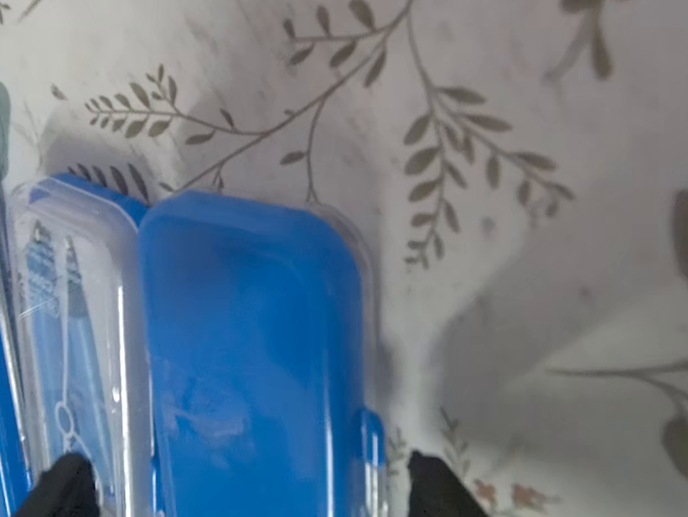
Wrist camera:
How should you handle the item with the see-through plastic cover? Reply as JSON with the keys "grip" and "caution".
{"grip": "hold it gently by its sides", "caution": "avoid squeezing hard enough to crack the clear plastic"}

Please give distance of the blue case @ (254, 322) from point (406, 448). Reply in plain English.
Best guess: 1.6 in.

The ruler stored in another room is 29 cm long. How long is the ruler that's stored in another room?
29 cm

Between point (406, 448) and point (439, 163), which is nearer the lens? Reply in plain English.
Point (439, 163), I think.

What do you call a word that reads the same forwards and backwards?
A word that reads the same in both directions is called a palindrome.

Work out how far point (244, 297) is from point (439, 163). Reply in plain English.
roughly 1.6 in

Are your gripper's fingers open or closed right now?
Open, fingers apart

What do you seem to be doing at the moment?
I seem to be reaching down to pick up or place a small plastic case.

